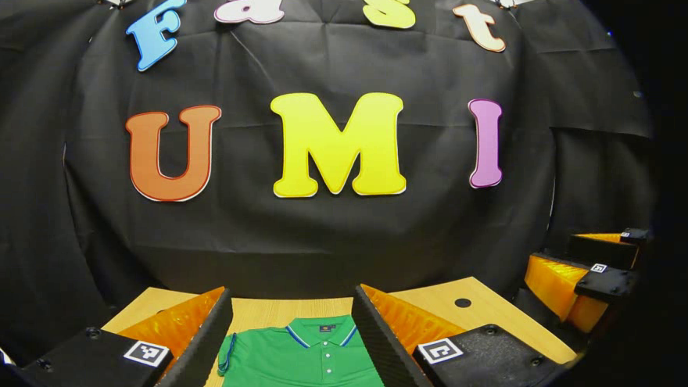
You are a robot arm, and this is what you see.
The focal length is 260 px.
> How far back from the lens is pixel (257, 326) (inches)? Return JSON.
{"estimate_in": 19.6}
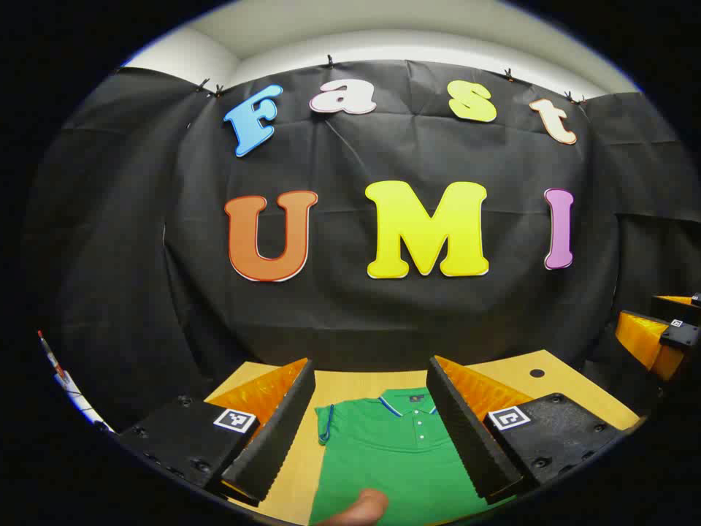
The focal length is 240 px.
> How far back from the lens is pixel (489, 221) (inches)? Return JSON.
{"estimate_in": 21.9}
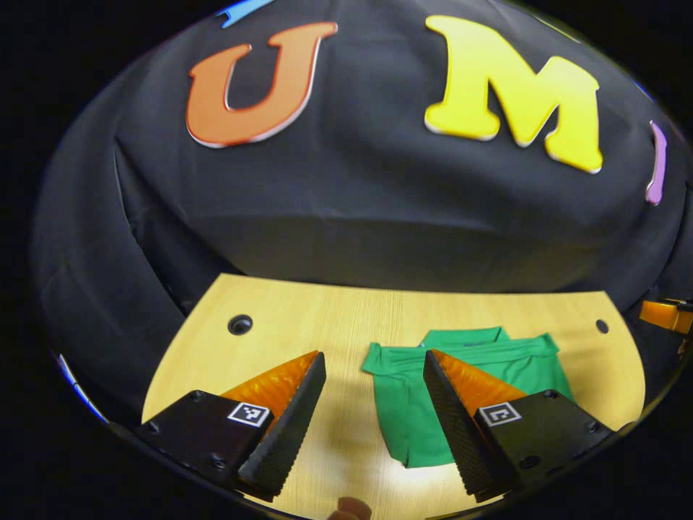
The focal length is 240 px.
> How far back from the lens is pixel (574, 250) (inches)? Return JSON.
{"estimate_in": 11.0}
